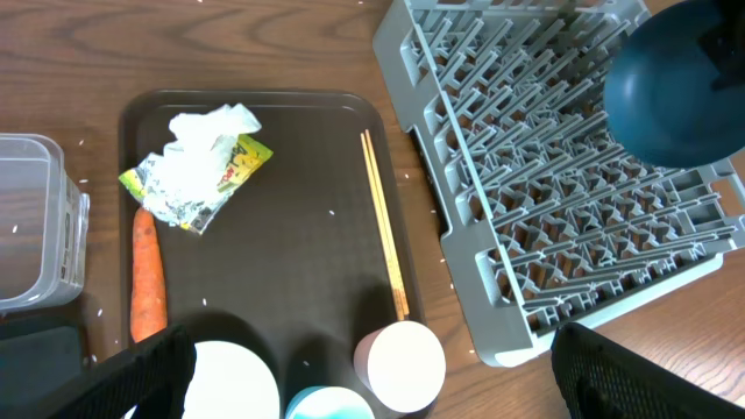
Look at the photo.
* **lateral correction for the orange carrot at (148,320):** 8.1 in left
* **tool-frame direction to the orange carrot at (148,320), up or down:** down
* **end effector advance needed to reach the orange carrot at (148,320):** 7.4 in
